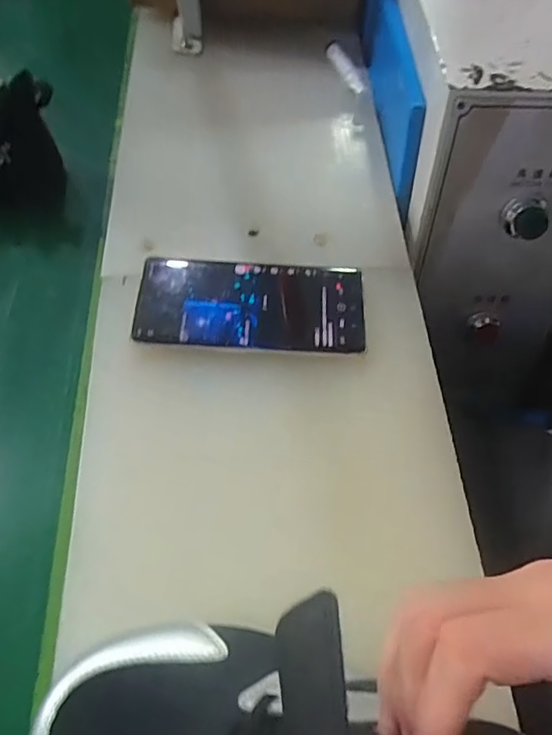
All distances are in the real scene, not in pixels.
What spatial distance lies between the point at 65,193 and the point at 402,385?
37.0 cm

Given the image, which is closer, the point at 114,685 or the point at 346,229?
the point at 114,685

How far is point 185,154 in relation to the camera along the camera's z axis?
464 millimetres

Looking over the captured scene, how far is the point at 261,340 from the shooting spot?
360 millimetres

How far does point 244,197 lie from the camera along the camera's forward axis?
432 millimetres

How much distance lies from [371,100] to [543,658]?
1.608ft

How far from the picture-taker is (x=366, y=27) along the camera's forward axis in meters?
0.543

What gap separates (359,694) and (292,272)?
26.6 cm

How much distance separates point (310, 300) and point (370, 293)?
0.154 feet

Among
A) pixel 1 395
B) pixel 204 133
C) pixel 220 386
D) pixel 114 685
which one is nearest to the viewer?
pixel 114 685

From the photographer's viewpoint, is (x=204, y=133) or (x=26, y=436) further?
(x=204, y=133)

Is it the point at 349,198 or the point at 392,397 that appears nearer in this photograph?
the point at 392,397

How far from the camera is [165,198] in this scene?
0.448m

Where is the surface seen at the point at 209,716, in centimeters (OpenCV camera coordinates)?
(-2.9, 15.3, 23.3)

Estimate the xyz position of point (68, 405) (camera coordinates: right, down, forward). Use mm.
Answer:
(-155, 28, 396)

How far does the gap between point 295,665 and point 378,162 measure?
41.6 cm

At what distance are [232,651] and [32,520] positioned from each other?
0.184 m

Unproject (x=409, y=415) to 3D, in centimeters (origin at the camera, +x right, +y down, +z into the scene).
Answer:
(9.1, 3.3, 36.3)

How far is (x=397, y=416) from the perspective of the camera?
1.195 ft

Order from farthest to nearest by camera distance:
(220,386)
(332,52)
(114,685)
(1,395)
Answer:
(332,52) > (1,395) > (220,386) > (114,685)

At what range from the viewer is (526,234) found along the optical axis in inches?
16.38

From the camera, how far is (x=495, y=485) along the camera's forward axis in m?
0.446

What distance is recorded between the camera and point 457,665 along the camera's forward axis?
163mm
